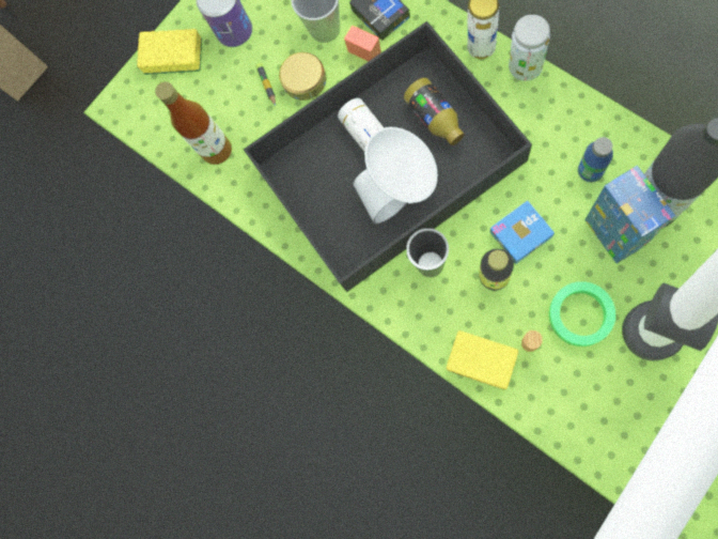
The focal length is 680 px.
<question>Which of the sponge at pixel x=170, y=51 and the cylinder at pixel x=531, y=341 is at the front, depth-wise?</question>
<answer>cylinder</answer>
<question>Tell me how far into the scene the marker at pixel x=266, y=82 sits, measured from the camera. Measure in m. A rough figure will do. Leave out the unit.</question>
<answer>1.3</answer>
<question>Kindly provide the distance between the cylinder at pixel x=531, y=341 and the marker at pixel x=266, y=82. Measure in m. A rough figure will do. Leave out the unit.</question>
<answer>0.7</answer>
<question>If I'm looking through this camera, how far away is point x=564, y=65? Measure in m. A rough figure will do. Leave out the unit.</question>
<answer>1.5</answer>
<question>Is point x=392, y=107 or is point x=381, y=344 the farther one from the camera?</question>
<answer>point x=381, y=344</answer>
